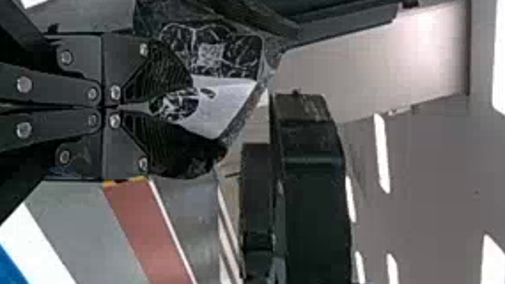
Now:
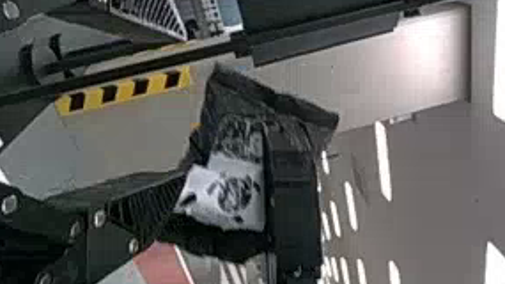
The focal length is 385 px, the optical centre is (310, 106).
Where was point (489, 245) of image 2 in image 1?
[486, 238]
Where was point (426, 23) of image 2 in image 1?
[424, 15]
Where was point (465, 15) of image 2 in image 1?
[464, 7]
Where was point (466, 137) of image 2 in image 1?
[465, 130]
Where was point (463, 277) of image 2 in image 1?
[460, 269]
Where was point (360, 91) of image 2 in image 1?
[359, 83]
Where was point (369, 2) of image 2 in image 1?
out of view
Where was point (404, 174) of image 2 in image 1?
[403, 167]
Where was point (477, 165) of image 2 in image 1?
[475, 158]
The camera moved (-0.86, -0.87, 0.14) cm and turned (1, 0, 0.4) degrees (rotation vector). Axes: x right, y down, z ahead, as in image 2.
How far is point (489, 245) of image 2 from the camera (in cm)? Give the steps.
Same point in image 1: (486, 238)
Lens distortion: small
With the camera's turn undone = (486, 238) rotated by (-1, 0, -0.4) degrees = (488, 244)
Parallax in x = 488 - 489 = -1 px, too small to triangulate
Depth: about 303.4 cm
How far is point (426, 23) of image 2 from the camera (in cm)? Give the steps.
Same point in image 1: (424, 15)
Lens distortion: small
With the camera's turn undone = (424, 15) rotated by (-1, 0, -0.4) degrees = (423, 21)
Parallax in x = 423 - 426 = -3 px, too small to triangulate
Depth: about 256.7 cm
